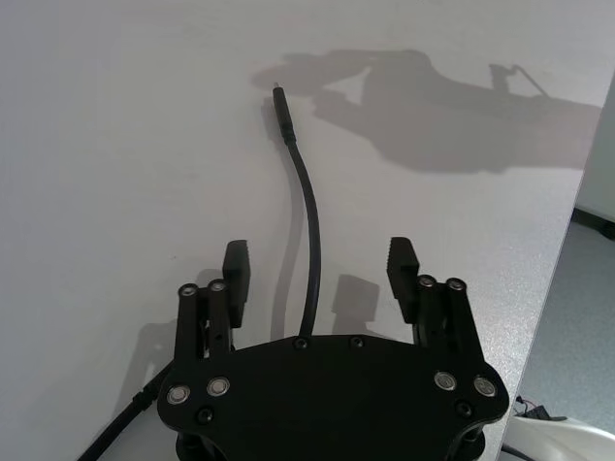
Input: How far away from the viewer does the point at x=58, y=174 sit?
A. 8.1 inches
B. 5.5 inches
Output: A
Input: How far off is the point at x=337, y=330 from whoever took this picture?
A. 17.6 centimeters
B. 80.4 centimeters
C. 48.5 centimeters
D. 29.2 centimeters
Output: A
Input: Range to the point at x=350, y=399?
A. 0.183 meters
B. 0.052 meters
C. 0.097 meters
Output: C
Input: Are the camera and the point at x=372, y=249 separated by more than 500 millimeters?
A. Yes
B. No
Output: B
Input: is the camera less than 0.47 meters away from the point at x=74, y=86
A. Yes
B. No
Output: A
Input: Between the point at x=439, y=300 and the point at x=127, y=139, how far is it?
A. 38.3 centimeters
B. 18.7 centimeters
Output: B
